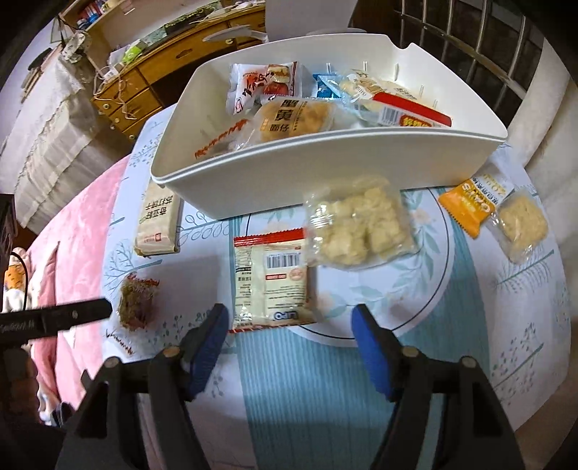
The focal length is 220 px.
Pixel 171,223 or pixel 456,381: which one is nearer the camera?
Pixel 456,381.

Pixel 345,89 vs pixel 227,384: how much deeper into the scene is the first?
4.5 cm.

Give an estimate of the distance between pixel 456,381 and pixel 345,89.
28.8 cm.

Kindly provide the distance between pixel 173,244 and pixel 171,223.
2.5 cm.

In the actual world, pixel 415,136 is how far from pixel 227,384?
24.6 cm.

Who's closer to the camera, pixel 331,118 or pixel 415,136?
Pixel 415,136.

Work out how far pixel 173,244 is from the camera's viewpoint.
21.6 cm.

